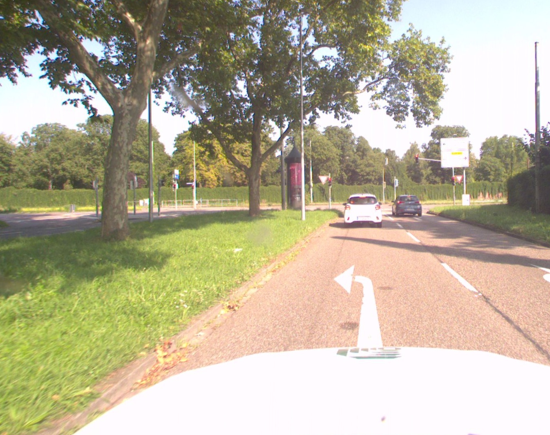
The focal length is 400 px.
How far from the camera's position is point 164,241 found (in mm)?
11327

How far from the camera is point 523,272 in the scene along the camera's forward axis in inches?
264

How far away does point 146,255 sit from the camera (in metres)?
8.71

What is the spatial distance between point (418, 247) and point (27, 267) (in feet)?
27.4

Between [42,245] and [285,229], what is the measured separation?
6.66 m

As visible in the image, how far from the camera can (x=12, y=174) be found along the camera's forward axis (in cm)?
8703

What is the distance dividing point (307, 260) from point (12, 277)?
16.8ft

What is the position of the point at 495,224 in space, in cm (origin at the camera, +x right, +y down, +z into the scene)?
(874, 32, 1426)

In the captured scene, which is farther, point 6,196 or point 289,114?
point 6,196

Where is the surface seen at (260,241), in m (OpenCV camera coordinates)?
(-0.27, 0.60, 10.79)

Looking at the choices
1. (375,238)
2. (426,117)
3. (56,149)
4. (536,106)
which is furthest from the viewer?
(56,149)

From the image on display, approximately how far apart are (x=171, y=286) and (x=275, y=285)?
5.75 feet

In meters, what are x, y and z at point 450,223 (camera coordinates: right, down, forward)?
(8.66, 0.35, 18.14)

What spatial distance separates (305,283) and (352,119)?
2102 centimetres

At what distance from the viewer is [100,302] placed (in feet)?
17.4

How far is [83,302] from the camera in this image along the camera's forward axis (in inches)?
207

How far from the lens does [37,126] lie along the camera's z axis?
82390mm

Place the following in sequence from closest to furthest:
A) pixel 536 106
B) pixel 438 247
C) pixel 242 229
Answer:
pixel 438 247
pixel 242 229
pixel 536 106

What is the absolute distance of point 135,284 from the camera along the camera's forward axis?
619 centimetres

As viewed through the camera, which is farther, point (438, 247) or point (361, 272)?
point (438, 247)

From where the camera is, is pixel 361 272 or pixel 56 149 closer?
pixel 361 272

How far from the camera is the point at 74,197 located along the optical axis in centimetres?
7281

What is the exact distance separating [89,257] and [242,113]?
15.9m
